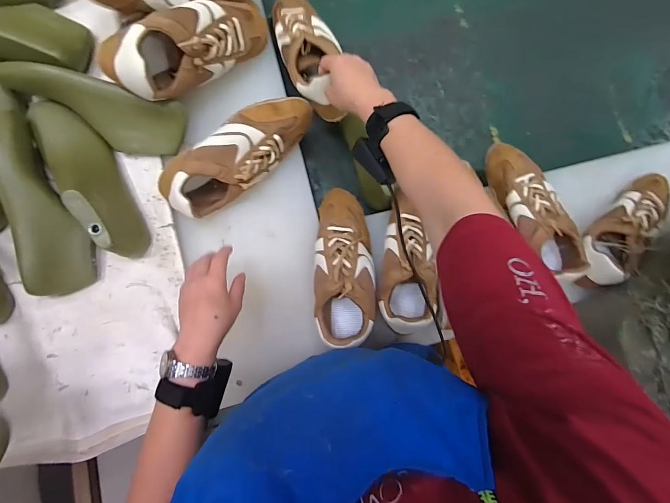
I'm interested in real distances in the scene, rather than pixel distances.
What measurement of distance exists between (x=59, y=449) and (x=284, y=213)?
1.654 ft

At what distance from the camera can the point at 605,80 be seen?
0.680 m

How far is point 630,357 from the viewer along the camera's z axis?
48.4 cm

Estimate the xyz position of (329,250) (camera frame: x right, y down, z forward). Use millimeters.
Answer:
(-9, -2, 525)

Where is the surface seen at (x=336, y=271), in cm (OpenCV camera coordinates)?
(0.2, 3.0, 50.6)

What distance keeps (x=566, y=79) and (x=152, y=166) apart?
810mm

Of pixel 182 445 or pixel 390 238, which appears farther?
pixel 390 238

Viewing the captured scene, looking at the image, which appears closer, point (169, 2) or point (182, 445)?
point (182, 445)

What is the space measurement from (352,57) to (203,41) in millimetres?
216

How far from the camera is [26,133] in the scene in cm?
50.3

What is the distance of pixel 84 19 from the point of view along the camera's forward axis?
559mm

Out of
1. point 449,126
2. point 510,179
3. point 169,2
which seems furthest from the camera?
point 449,126

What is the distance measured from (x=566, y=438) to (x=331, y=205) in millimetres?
425

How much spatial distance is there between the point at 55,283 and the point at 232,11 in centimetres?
48.3

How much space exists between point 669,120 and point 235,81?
35.21 inches

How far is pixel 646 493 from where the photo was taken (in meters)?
0.157

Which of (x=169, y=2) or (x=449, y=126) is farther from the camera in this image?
(x=449, y=126)

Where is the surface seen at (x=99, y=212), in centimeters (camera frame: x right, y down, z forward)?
(-33.0, -5.4, 47.6)

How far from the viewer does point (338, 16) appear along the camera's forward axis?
63.1cm

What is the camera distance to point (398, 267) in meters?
0.525

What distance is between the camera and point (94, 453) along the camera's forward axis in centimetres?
54.2

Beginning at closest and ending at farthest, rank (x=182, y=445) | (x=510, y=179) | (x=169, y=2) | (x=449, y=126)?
(x=182, y=445), (x=169, y=2), (x=510, y=179), (x=449, y=126)

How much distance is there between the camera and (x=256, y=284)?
1.884 ft
